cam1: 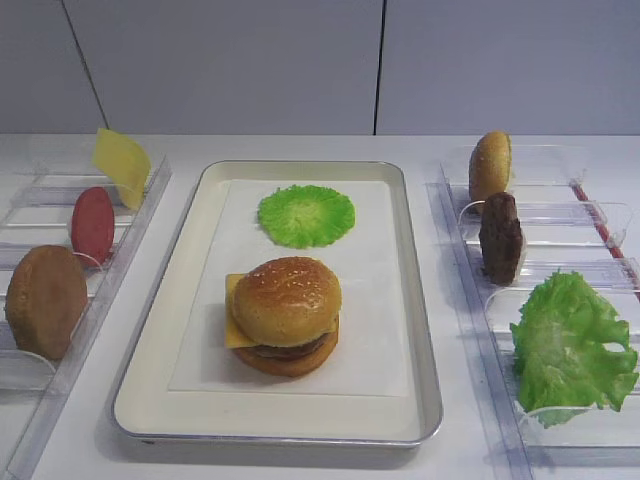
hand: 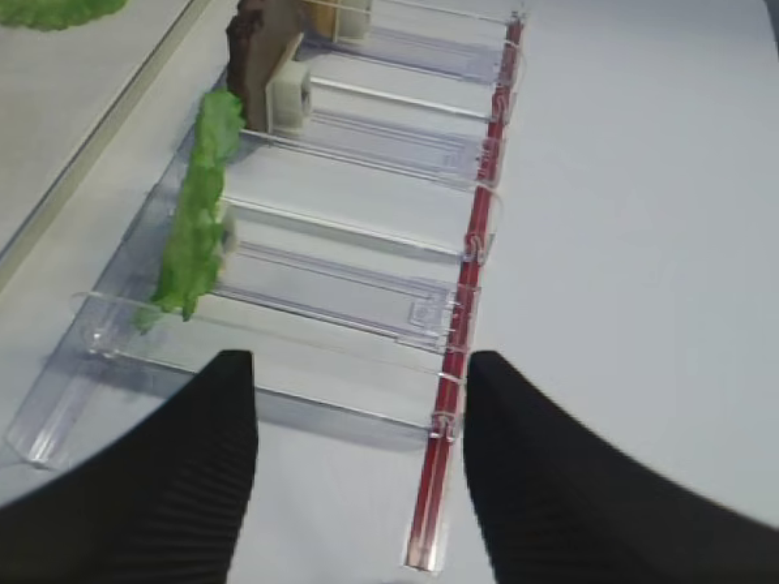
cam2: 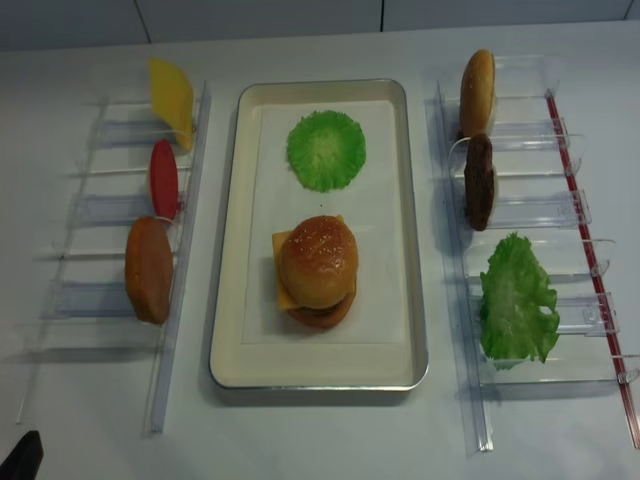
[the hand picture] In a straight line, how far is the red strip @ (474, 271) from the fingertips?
approximately 9.4 inches
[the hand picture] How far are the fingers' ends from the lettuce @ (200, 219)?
approximately 5.7 inches
